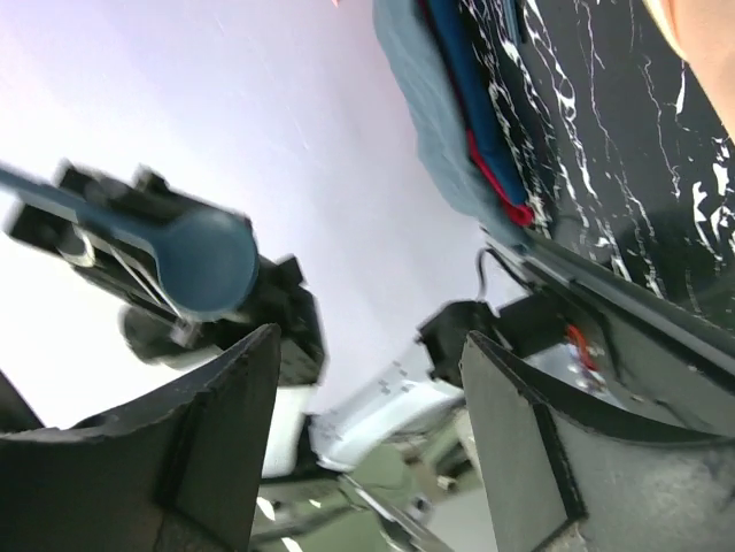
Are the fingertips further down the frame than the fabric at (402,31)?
Yes.

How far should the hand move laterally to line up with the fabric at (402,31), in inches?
It comes to 1.3 in to the right.

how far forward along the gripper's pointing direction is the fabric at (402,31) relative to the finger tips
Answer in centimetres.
38.7 cm ahead.

